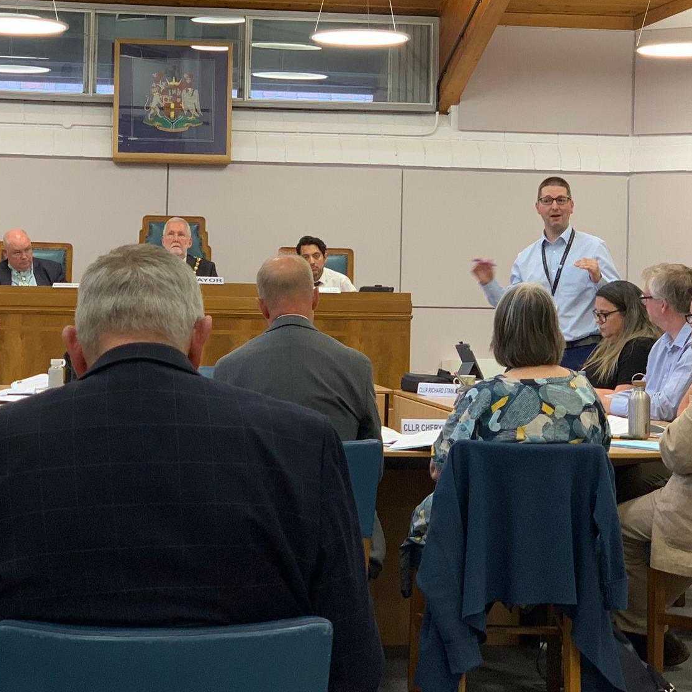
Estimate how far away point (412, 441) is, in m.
3.82
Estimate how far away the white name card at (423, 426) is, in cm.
423.4
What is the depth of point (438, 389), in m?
5.18
